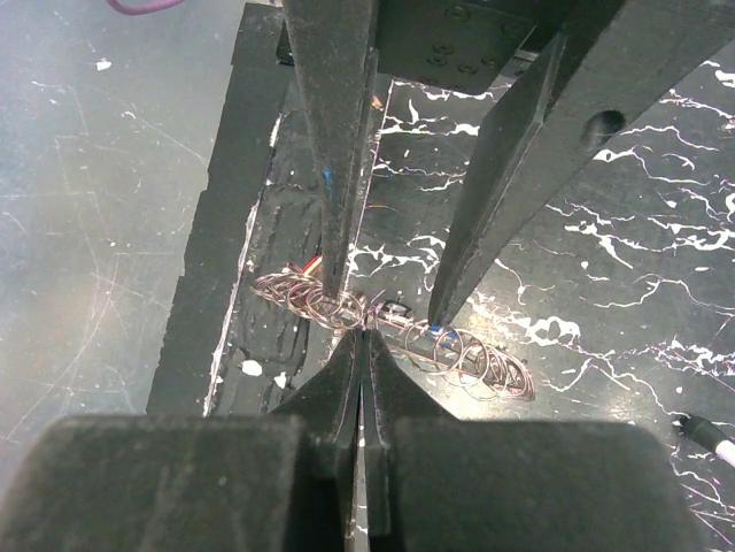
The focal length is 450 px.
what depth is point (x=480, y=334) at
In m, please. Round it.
0.38 m, roughly.
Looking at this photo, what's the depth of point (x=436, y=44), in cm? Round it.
Approximately 13 cm.
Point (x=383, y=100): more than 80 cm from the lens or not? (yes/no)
no
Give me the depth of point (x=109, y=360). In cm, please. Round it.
I'd say 41 cm.
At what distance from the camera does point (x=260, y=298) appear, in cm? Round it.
40 cm or so.
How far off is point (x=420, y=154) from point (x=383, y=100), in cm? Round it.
My estimate is 6 cm.
